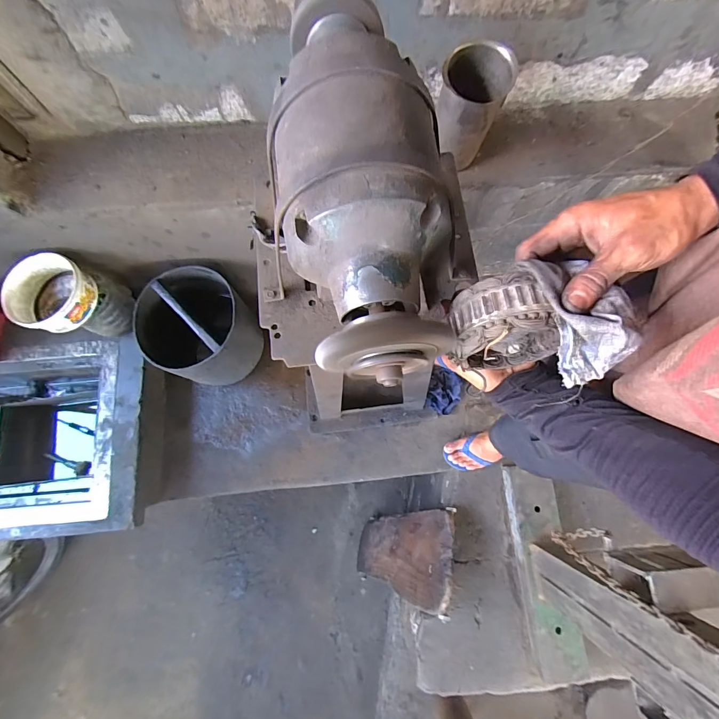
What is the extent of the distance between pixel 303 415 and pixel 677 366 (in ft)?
3.62

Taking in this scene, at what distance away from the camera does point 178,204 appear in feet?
2.81

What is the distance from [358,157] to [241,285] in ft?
3.46

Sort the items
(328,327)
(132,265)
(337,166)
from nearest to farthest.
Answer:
(337,166) < (328,327) < (132,265)

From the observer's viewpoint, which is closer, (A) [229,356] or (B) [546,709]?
(A) [229,356]

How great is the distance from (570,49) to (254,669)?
2.64 metres

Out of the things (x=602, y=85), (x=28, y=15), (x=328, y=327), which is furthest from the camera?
(x=602, y=85)

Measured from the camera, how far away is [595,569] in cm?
76.7

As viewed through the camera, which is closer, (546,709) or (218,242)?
(218,242)

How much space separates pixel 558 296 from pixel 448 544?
99.4 cm

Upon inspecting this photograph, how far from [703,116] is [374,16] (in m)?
0.86

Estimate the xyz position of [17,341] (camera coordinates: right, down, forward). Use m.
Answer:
(-1.118, -0.058, 1.188)

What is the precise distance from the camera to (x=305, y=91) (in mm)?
313

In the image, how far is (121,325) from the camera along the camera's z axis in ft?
3.70

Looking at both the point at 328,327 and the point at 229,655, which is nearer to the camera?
the point at 328,327

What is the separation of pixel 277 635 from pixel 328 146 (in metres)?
2.26

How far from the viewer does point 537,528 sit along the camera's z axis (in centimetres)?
109.0

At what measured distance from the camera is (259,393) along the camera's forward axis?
4.236 ft

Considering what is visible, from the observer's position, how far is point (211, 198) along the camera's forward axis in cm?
84.8

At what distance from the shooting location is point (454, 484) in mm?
1207

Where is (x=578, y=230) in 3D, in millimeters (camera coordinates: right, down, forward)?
(178, -104, 294)

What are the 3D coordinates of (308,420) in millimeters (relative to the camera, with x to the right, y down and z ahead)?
(-178, 210, 1259)

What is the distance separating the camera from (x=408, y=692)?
5.439 feet
